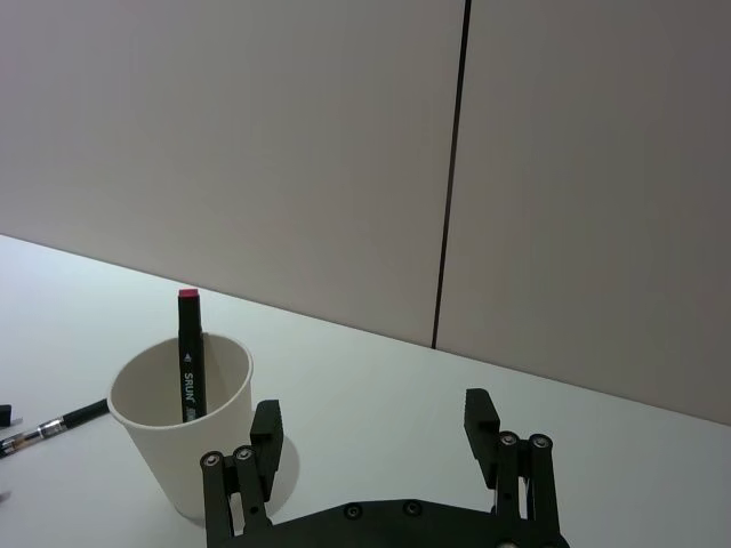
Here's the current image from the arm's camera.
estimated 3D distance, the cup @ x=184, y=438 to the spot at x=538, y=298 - 11.7 in
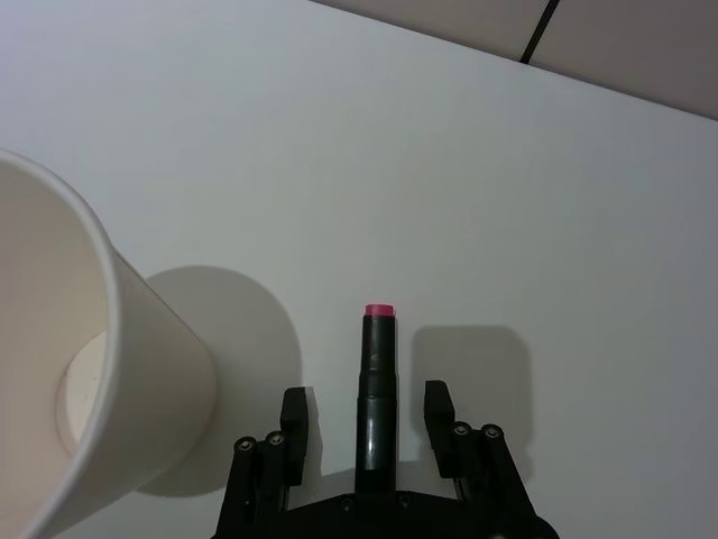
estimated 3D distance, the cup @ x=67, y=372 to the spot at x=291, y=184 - 4.9 in
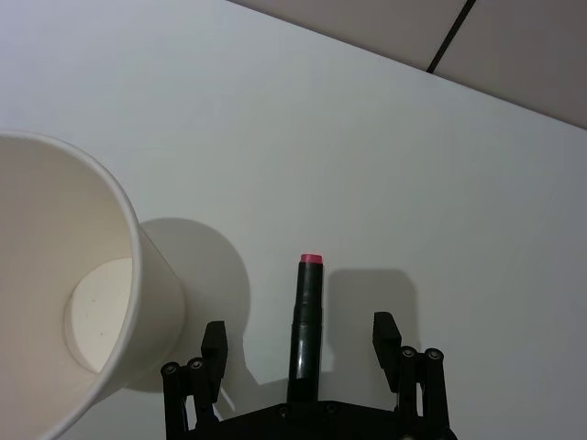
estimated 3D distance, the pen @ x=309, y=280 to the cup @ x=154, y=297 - 4.0 in
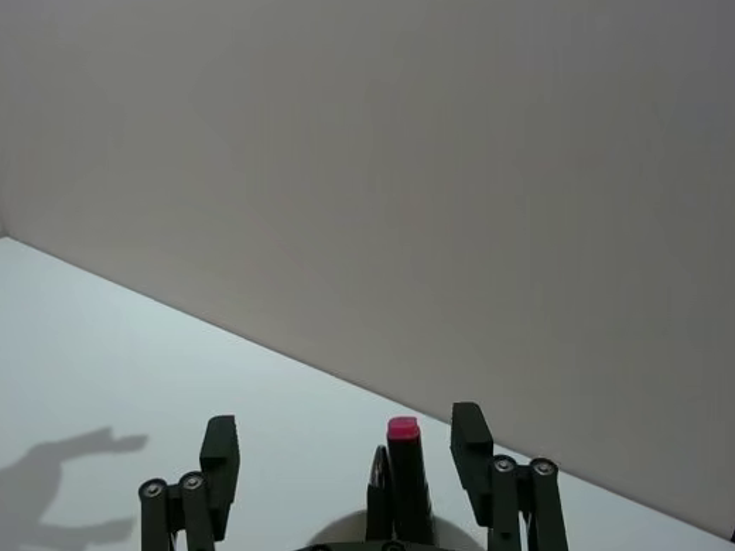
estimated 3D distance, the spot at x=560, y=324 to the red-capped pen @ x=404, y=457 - 7.1 in
